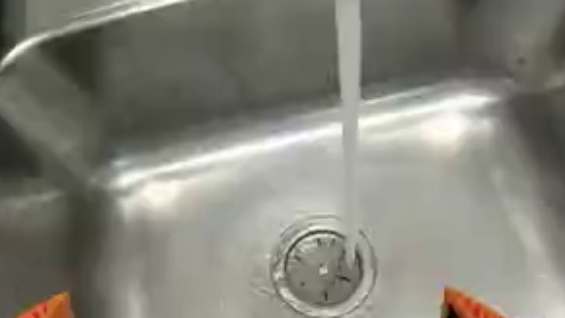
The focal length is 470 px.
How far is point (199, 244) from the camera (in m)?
0.537
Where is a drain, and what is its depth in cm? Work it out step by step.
Location: (318, 281)
Edges: (271, 268), (375, 268)
Size in the image = 375 − 271 = 104 px
Physical size ≈ 11.2 cm
Distance from the camera = focal length × physical size / size in the image = 470 × 11.2 / 104 = 50.6 cm
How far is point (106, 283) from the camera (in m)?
0.504
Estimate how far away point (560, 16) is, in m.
0.404
